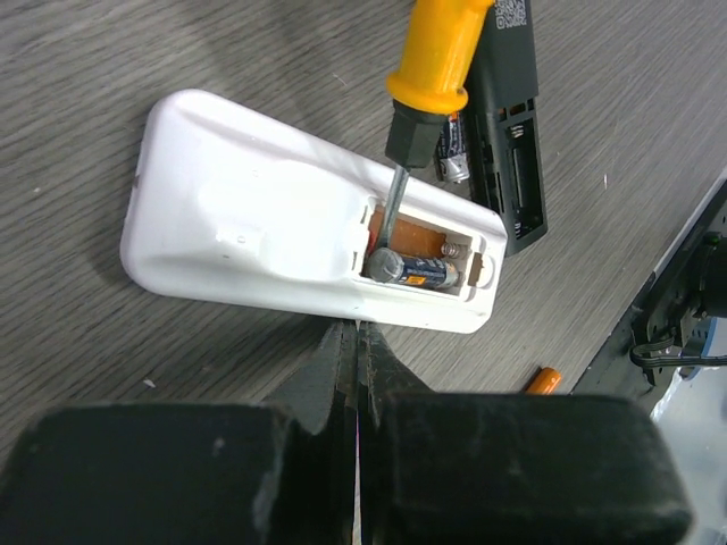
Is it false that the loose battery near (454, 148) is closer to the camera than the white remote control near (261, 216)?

yes

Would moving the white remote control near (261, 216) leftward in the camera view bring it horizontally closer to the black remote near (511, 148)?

no

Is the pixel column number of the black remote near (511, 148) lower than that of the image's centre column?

no

